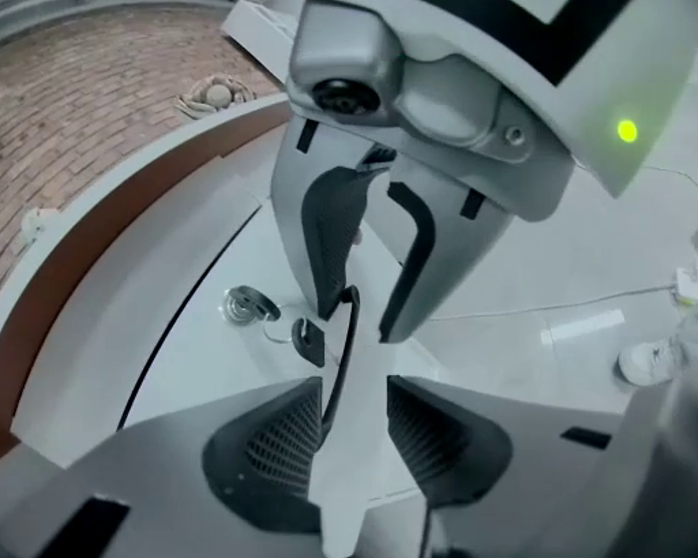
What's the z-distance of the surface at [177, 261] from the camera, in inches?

6.1 inches

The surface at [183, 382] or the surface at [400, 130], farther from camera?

the surface at [183, 382]

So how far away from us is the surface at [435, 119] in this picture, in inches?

2.4 inches

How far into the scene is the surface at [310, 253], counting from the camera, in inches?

5.1 inches

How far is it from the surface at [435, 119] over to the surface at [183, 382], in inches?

9.3 inches

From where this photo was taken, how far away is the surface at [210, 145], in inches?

6.9 inches

